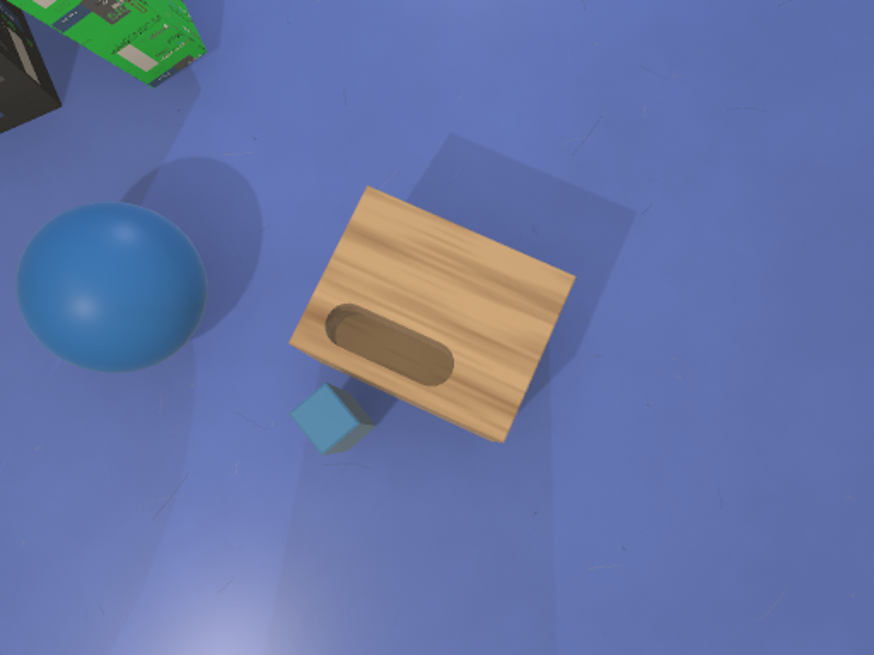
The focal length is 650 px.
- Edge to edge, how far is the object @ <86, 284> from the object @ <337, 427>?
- 56 mm.
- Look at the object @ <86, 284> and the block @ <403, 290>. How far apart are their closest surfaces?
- 45 mm.
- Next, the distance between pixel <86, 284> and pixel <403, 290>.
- 108 mm.
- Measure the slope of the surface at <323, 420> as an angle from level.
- 0°.
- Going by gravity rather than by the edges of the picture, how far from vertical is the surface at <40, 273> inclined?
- 70°.
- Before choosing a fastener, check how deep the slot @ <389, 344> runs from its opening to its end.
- 22 mm.
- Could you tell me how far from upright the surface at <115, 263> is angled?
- 66°.
